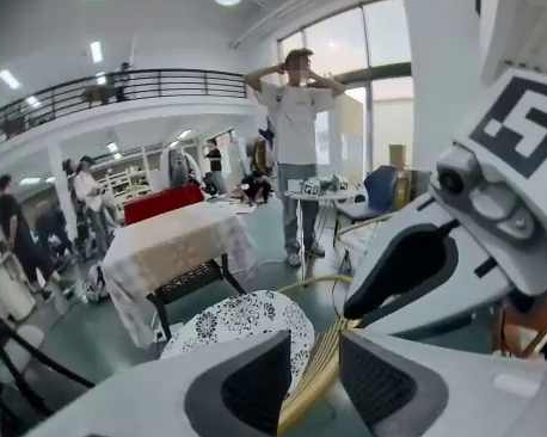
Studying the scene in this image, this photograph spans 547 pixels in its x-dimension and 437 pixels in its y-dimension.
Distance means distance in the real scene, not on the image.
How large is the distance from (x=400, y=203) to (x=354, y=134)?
1.588 meters

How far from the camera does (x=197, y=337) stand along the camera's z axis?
464 mm

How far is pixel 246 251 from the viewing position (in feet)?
3.030

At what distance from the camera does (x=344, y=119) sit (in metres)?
2.797

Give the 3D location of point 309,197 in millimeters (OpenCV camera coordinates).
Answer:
(207, -125, 1034)

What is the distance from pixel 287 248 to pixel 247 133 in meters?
5.123

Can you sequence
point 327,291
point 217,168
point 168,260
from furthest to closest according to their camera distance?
point 217,168 → point 327,291 → point 168,260

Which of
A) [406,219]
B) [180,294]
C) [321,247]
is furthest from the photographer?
[321,247]

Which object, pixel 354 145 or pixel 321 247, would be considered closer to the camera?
pixel 321 247

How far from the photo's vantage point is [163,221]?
3.323ft

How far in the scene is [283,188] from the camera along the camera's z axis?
140.2 cm

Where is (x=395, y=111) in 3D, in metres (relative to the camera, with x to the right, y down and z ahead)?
(2.280, -2.239, 2.841)

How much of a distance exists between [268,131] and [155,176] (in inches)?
49.40

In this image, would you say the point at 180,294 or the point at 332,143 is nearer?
the point at 180,294

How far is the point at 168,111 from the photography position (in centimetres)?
394.2

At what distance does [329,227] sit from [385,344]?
2326mm

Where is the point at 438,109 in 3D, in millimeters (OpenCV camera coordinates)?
(2473, -1892, 1934)

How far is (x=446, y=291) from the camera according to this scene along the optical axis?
0.206 feet

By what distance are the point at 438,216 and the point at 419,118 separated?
365.1 centimetres

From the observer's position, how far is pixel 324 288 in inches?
48.14

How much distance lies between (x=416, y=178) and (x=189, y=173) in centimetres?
345.5

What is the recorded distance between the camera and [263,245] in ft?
6.755
